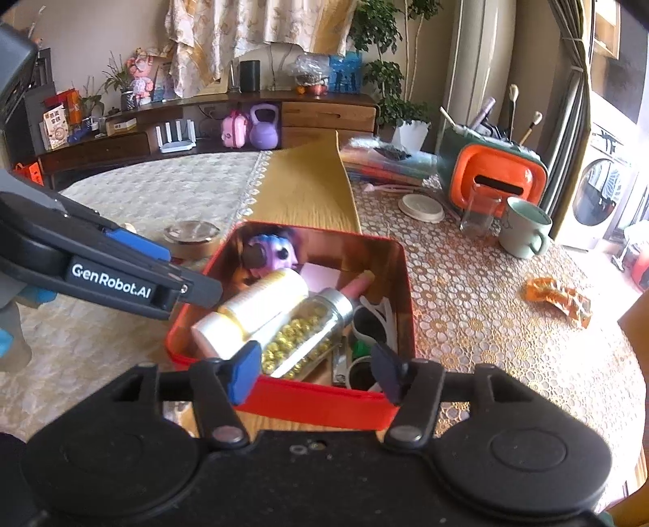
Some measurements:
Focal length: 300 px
point (x=297, y=141) range from camera: 1.539 m.
3D dist point (x=214, y=82) to point (x=297, y=141): 0.687 m.
more distant of point (x=81, y=183) / point (x=129, y=391): Point (x=81, y=183).
range to point (x=504, y=159): 0.404 m.
